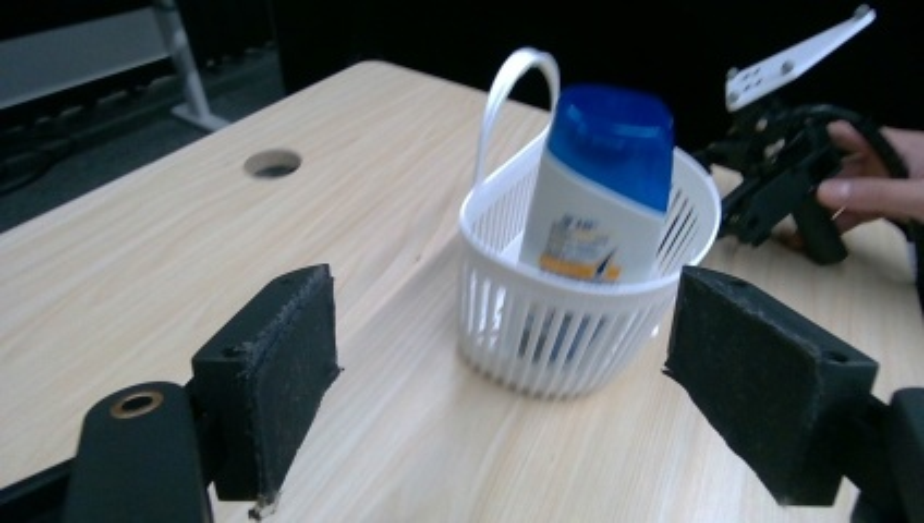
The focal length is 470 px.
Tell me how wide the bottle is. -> 2.0 in
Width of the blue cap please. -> 1.7 in
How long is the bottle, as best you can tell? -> 3.1 in
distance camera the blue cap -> 6.3 in
